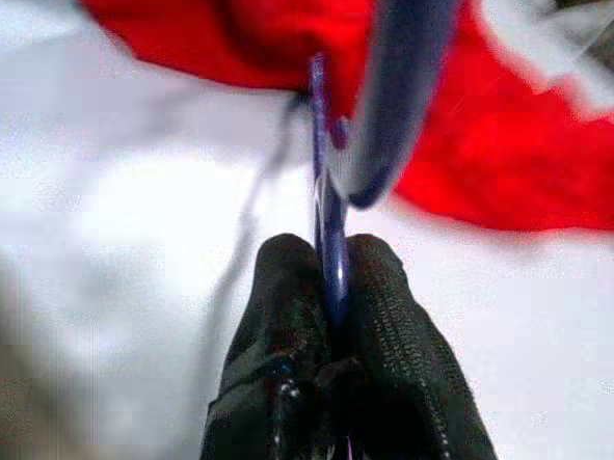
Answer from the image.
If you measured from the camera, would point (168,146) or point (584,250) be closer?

Point (168,146).

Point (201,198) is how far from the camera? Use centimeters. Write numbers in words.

Eighteen centimetres.

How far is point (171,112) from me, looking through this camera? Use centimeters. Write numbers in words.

Twenty centimetres.

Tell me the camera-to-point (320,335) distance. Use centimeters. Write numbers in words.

Seven centimetres.

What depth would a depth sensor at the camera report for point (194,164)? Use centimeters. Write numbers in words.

Nineteen centimetres.

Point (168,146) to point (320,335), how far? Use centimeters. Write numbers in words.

Fifteen centimetres.

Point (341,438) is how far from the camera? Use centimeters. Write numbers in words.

Six centimetres.

